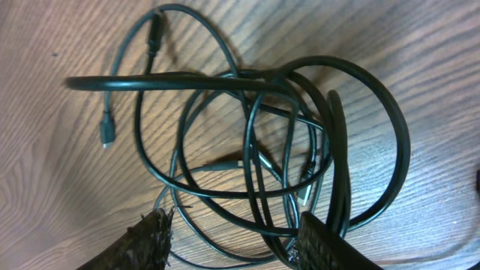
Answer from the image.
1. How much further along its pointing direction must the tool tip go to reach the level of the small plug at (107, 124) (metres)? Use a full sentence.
Along the gripper's pointing direction, the small plug at (107, 124) lies ahead of the fingertips by 0.141m.
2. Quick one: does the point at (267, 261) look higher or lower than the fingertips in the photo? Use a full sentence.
The point at (267, 261) is lower in the photo.
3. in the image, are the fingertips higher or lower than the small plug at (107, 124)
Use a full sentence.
In the image, the fingertips appear lower than the small plug at (107, 124).
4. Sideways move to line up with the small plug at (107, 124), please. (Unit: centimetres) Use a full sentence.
Relative to the jaws, the side-to-side position of the small plug at (107, 124) is 12.5cm left.
